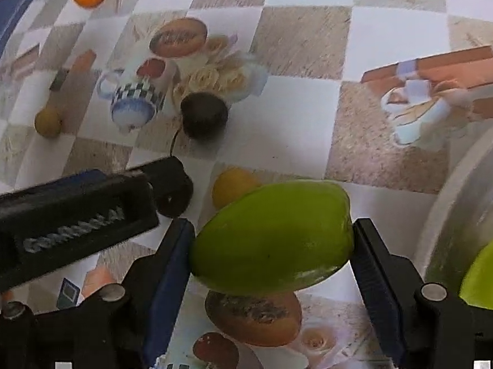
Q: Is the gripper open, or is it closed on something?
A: The gripper is closed on a green object, which keeps its fingers apart.
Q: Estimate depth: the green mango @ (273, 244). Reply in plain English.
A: 9.7 cm.
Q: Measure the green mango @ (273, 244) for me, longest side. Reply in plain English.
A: My estimate is 5.2 cm.
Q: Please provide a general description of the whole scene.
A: The photo shows a smooth, rounded green object between black gripper fingers, above a surface with a checkered pattern and printed food and cup motifs. At the right edge, part of a pale, round-rimmed container is visible with a yellow-green item inside.
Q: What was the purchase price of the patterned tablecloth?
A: The price of the tablecloth cannot be determined from the photo.
